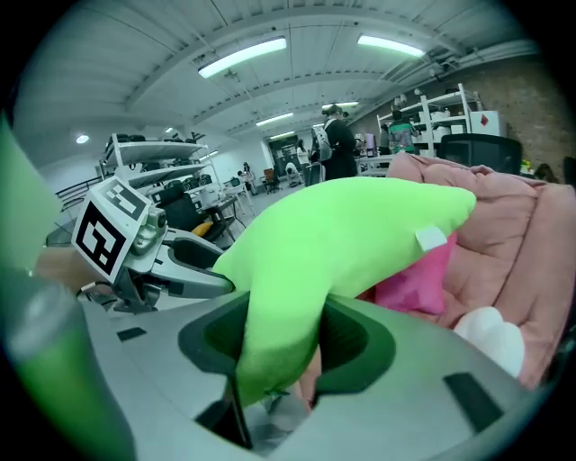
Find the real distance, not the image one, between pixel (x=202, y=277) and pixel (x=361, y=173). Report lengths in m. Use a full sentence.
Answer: The distance from pixel (x=202, y=277) to pixel (x=361, y=173) is 2.18 m.
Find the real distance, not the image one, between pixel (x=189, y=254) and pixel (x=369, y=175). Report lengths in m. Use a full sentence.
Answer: The distance from pixel (x=189, y=254) to pixel (x=369, y=175) is 2.18 m.
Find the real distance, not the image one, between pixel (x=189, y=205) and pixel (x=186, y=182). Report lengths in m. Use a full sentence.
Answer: The distance from pixel (x=189, y=205) to pixel (x=186, y=182) is 0.75 m.
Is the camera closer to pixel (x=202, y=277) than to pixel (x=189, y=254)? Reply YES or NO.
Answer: YES.
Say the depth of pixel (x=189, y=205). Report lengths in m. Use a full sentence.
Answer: Along the camera's viewing axis, pixel (x=189, y=205) is 1.60 m out.
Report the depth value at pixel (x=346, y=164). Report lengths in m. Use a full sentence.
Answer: Pixel (x=346, y=164) is at a depth of 1.27 m.
